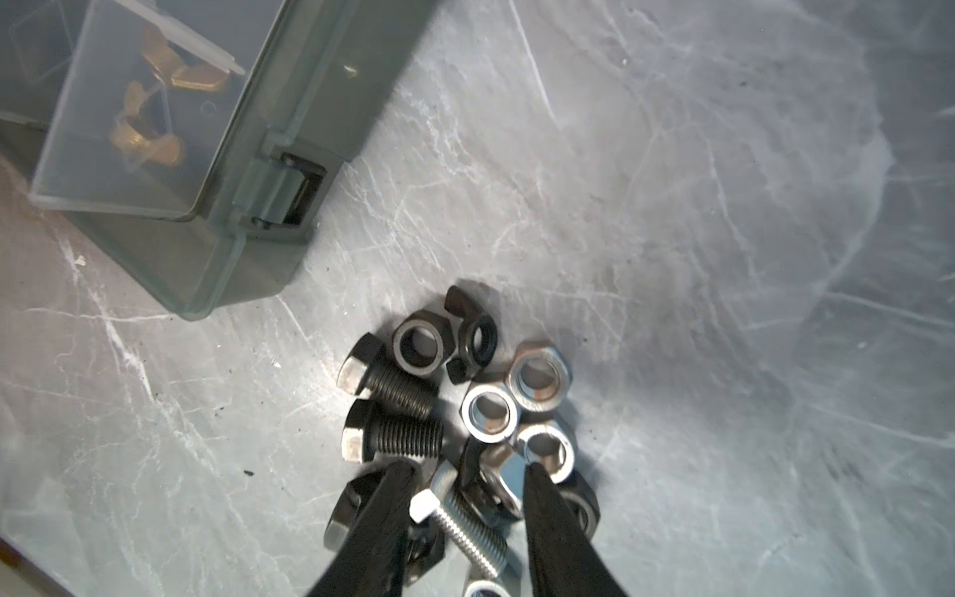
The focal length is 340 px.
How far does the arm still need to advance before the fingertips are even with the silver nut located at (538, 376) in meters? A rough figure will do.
Looks like 0.05 m.
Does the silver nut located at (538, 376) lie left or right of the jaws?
Right, judging by the image.
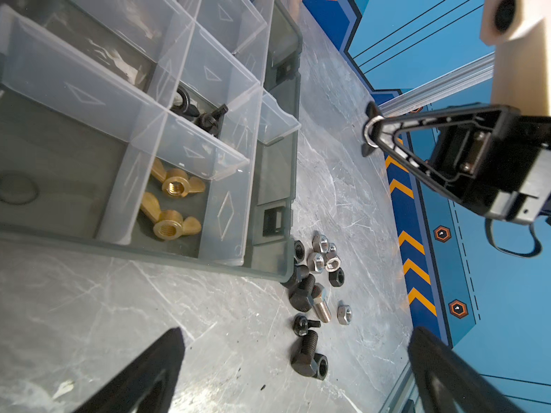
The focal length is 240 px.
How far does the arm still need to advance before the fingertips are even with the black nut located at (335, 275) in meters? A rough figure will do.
Looks like 0.20 m.
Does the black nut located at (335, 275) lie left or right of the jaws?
Right, judging by the image.
